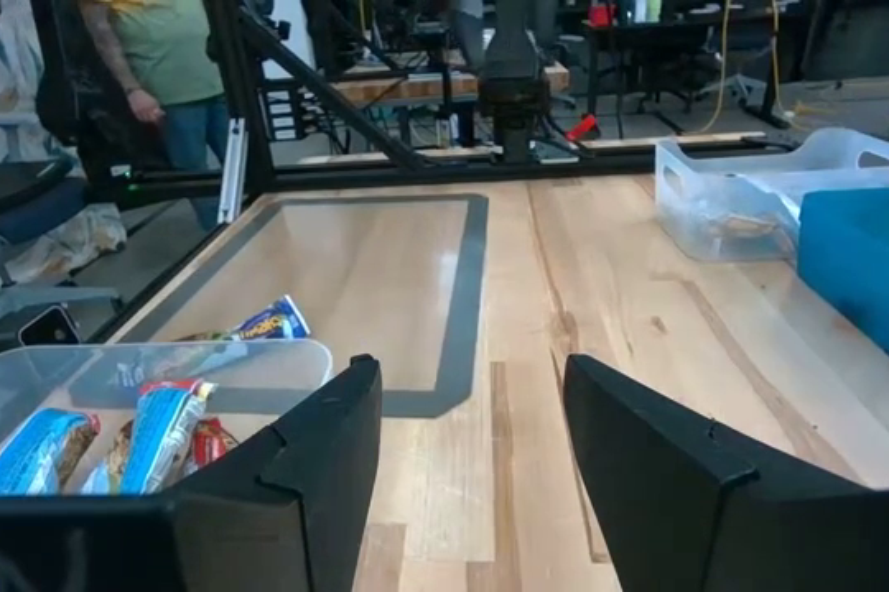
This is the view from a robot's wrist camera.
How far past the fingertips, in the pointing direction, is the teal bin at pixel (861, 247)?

It's 10 inches.

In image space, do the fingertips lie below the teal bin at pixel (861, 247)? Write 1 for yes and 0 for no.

1.

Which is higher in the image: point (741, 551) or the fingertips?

In the image, the fingertips appear higher than point (741, 551).

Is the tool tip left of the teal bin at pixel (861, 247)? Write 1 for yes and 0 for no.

1

